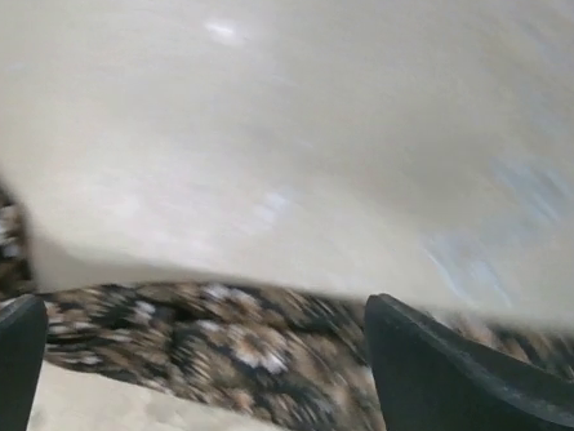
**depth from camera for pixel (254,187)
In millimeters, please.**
253mm.

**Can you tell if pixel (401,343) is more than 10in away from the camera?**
No.

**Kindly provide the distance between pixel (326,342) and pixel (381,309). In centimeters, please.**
11.3cm.

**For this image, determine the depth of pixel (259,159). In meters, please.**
0.250m.

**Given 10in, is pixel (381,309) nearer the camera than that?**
Yes.

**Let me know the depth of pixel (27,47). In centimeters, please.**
27.1cm.

